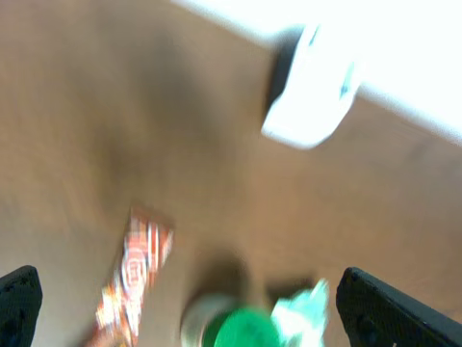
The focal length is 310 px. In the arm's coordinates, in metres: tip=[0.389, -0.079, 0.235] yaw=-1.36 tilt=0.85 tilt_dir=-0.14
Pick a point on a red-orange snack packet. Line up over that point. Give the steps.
Red-orange snack packet: pixel (149, 235)
Where the gripper would land: (98, 279)
Error right in the image ≈ 0.051 m
Error up in the image ≈ 0.046 m
Image right, in the arm's axes = (cos(yaw), sin(yaw)) = (cos(-1.36), sin(-1.36)) = (0.209, -0.978)
Image up, in the arm's axes = (-sin(yaw), cos(yaw)) = (0.978, 0.209)
Move = error right * image right + error up * image up = 0.051 * (0.209, -0.978) + 0.046 * (0.978, 0.209) = (0.056, -0.040) m
New position = tip + move = (0.389, -0.079) + (0.056, -0.040) = (0.445, -0.119) m
Distance to move = sqrt(0.056^2 + (-0.040)^2) = 0.069 m
Lined up before moving (within 0.02 m)? 0.069 >= 0.02, so no
